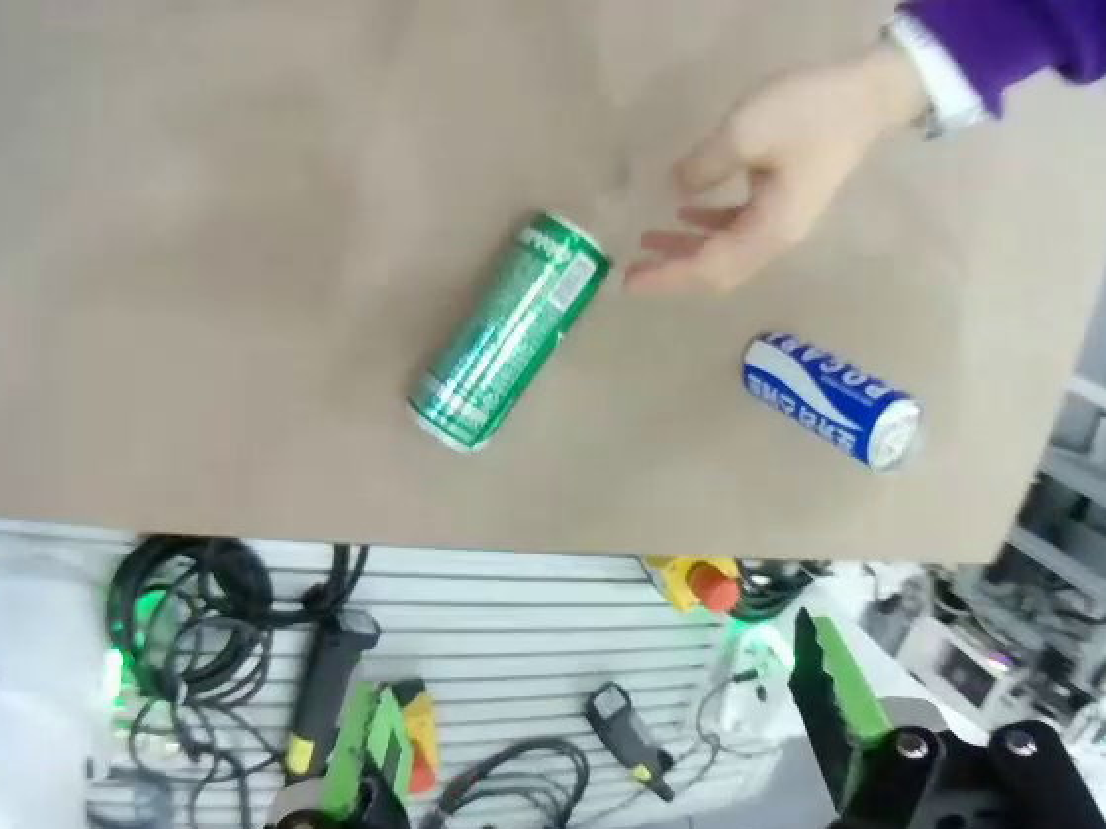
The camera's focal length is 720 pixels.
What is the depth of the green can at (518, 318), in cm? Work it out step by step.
Real size ≈ 13.1 cm
Endpoints: (439, 437), (578, 230)
Size in the image = √((578 − 439)² + (437 − 230)²) = 249 px
Distance = focal length × real size ÷ size in the image = 720 × 13.1 ÷ 249 = 37.9 cm
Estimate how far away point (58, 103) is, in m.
0.26
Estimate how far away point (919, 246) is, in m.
0.51
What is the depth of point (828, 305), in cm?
50.2
